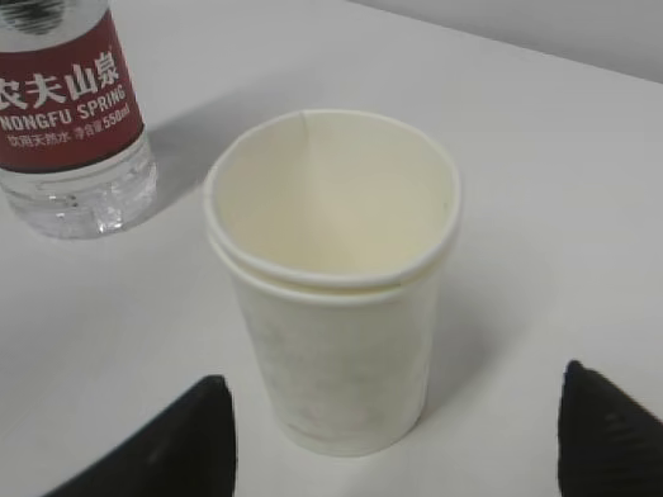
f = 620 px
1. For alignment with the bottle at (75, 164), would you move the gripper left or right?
left
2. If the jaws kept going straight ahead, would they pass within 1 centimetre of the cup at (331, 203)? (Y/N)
N
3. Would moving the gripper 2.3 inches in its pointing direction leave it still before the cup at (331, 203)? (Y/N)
Y
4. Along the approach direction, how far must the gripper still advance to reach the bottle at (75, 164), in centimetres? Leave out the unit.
15.7
